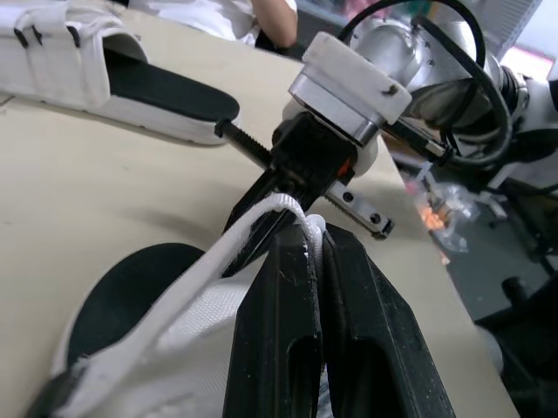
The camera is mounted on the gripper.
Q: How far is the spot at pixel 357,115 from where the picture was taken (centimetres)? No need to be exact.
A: approx. 18 cm
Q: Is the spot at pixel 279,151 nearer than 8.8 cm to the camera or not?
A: no
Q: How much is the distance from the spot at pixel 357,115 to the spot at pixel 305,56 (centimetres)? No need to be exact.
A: approx. 4 cm
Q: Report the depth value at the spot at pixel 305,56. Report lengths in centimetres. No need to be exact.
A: approx. 18 cm
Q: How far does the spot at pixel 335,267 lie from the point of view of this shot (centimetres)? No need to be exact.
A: approx. 7 cm
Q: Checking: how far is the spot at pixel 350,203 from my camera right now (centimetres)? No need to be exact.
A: approx. 21 cm
